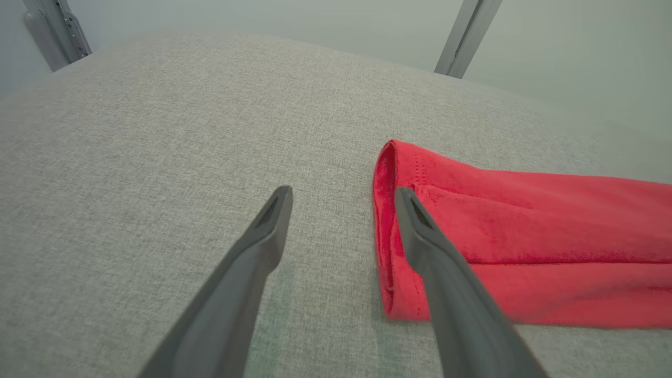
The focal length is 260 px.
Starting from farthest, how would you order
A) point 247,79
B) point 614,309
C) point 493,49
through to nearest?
point 493,49
point 247,79
point 614,309

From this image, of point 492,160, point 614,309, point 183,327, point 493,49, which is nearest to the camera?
point 183,327

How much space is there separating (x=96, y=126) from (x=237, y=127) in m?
0.102

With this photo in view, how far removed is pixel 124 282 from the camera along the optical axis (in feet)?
0.386

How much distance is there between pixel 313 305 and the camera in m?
0.127

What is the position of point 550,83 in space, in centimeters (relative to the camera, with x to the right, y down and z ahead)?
(54.2, -24.5, 63.3)

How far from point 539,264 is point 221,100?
259 mm

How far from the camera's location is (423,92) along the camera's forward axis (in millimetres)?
294

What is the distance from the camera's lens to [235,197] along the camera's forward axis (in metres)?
0.158

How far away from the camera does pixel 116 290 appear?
0.377 ft

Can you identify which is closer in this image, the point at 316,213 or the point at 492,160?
the point at 316,213

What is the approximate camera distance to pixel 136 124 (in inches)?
7.35

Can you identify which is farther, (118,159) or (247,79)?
(247,79)

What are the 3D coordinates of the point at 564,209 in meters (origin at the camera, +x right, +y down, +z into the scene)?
(0.148, 0.020, 0.163)

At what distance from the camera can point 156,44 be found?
0.951ft

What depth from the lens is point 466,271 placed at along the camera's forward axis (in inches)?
2.77

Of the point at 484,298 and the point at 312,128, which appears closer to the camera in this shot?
the point at 484,298

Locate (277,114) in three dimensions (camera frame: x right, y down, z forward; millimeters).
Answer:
(-52, -55, 219)

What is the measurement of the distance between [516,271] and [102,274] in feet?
0.701

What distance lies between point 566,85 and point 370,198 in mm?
764

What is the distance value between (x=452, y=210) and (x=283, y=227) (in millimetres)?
104

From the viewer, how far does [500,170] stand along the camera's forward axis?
0.204 m

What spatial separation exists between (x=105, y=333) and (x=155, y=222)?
5.6 centimetres
